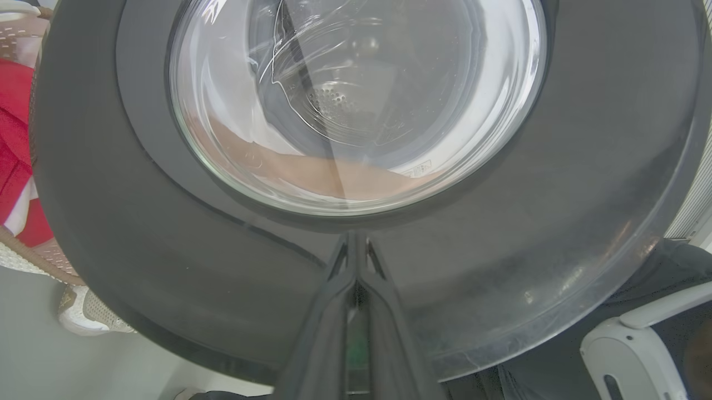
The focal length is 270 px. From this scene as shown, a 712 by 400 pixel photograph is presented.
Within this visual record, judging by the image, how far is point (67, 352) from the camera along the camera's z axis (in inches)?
16.77

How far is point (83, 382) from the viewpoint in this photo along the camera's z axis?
17.43 inches
